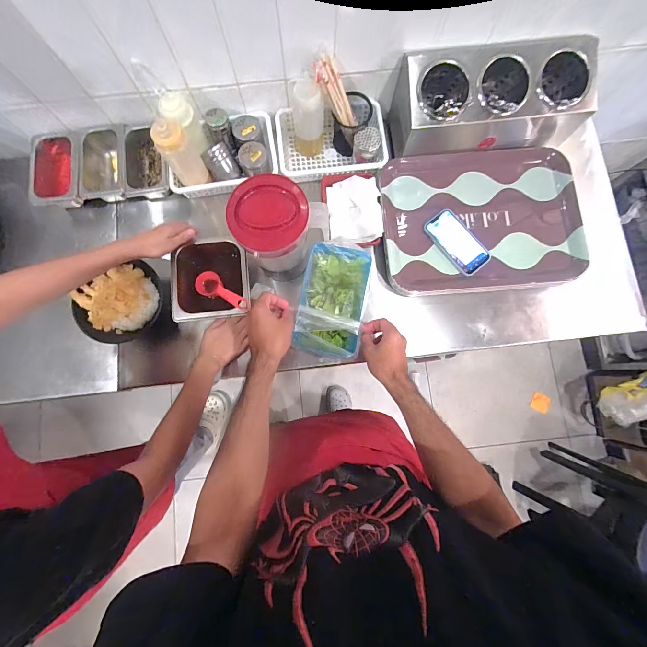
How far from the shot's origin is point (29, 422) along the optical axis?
1528mm

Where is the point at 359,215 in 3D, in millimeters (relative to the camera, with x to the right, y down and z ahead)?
(84, -254, 731)

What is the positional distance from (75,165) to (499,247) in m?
0.990

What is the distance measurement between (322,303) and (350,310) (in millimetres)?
57

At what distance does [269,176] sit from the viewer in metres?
0.505

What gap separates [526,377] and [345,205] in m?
1.386

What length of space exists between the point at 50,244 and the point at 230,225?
59.3 centimetres

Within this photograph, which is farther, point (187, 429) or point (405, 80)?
point (405, 80)

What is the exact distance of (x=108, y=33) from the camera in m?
0.547

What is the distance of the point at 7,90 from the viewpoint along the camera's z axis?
628 mm

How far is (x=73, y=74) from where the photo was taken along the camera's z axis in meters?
0.595

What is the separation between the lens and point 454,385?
4.974ft

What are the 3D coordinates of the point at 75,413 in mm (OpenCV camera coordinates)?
(-1351, 491, 1689)

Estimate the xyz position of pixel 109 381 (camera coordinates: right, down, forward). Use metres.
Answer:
(-0.491, 0.132, 0.708)

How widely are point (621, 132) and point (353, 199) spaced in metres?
1.002

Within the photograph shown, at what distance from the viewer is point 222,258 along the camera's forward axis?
0.721 metres

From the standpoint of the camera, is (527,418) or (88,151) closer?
(88,151)

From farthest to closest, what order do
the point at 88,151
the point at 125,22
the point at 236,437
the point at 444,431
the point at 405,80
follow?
the point at 88,151, the point at 405,80, the point at 125,22, the point at 444,431, the point at 236,437

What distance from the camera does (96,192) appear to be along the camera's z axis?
71.8cm

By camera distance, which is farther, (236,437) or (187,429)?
(187,429)

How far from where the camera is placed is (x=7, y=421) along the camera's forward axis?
4.774 feet

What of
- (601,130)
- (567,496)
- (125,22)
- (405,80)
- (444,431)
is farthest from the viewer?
(567,496)

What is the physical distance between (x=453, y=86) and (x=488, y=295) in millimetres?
446
